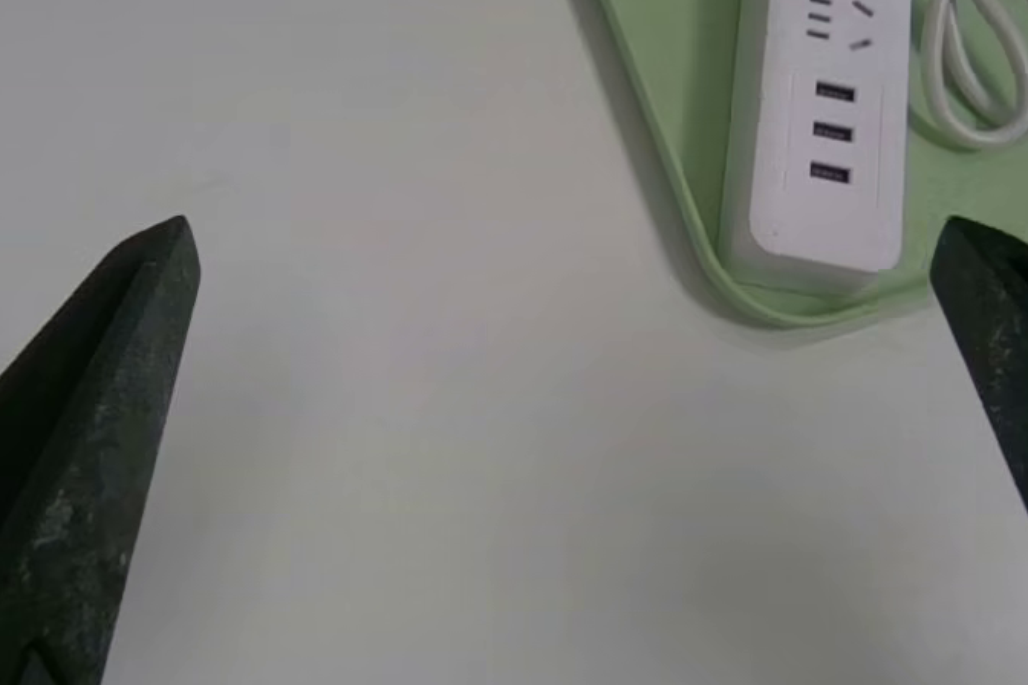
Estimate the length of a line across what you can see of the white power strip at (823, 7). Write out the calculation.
Real span ≈ 5.4 cm
Endpoints: (743, 4), (909, 12)
Apparent span = √((909 - 743)² + (12 - 4)²) = 166 px
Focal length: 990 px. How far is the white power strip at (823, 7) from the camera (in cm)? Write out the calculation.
Distance from the camera = focal length × real span / apparent span = 990 × 5.4 / 166 = 32.2 cm
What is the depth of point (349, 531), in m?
0.29
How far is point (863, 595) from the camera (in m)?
0.30
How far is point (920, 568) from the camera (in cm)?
30.6
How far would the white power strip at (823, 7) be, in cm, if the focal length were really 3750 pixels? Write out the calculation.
Distance from the camera = focal length × real span / apparent span = 3750 × 5.4 / 166 = 122.0 cm
